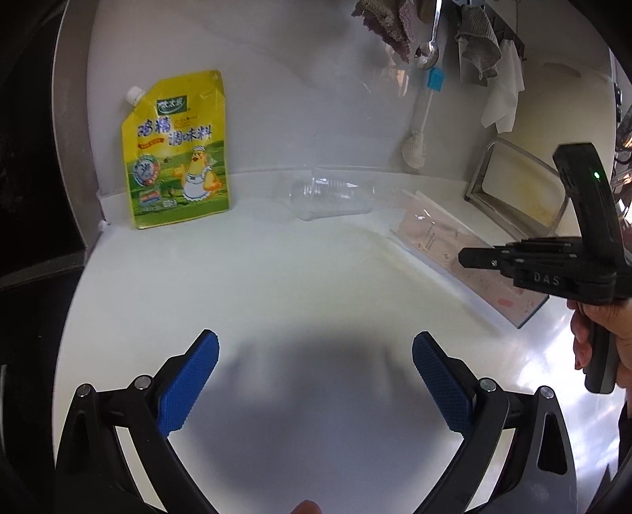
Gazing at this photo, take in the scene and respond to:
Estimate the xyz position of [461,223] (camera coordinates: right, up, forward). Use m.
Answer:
(0.138, 0.038, 0.197)

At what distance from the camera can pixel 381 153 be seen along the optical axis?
1.105 ft

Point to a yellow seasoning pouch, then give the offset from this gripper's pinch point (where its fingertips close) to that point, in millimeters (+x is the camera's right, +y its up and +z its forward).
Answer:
(178, 154), offset (-152, 157, 86)

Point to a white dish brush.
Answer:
[414,152]

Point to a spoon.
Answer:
[428,48]

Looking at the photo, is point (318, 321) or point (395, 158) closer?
point (318, 321)

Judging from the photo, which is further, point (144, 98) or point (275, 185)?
point (275, 185)

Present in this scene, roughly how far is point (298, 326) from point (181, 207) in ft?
0.63

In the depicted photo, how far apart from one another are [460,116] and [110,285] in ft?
1.84

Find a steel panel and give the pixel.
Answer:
(75,158)

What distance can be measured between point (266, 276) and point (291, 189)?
0.492 ft

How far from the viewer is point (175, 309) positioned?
0.17 metres

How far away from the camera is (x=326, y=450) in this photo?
0.351ft

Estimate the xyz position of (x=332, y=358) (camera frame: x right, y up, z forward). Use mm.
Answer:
(12, -64, 156)

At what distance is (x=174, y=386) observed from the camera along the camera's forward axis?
0.217 ft

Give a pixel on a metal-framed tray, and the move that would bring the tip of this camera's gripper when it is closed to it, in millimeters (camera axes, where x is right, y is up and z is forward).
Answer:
(513, 186), offset (388, 189, 207)

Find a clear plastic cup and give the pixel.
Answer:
(331,195)

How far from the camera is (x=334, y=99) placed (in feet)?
0.85

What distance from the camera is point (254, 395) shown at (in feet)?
0.42

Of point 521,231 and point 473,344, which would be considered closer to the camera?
point 473,344

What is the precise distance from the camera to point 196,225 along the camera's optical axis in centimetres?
25.0

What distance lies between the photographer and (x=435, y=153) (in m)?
0.36

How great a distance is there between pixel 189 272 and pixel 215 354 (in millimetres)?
116
